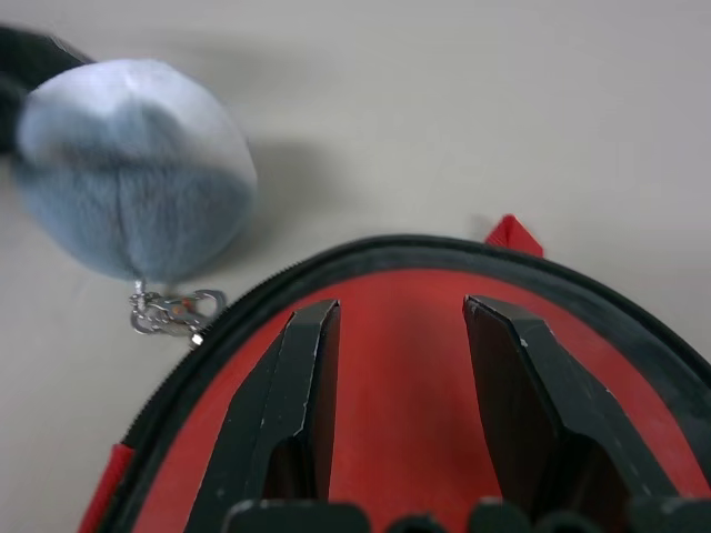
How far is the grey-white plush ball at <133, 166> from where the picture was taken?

127 millimeters

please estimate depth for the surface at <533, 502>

66 millimeters

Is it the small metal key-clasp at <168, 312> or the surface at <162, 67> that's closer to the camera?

the surface at <162, 67>

